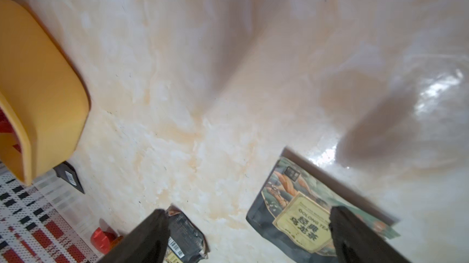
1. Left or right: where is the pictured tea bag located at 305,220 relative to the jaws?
Aligning the TCP with the pictured tea bag located at 305,220 requires a shift to the right.
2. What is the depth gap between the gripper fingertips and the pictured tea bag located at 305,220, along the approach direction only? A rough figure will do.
Measured along the approach axis, the fingertips are short of the pictured tea bag located at 305,220 by 3 centimeters.
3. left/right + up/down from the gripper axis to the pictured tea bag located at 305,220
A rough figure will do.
The in-plane displacement from the gripper axis to the pictured tea bag located at 305,220 amounts to 4 centimeters right and 4 centimeters down.
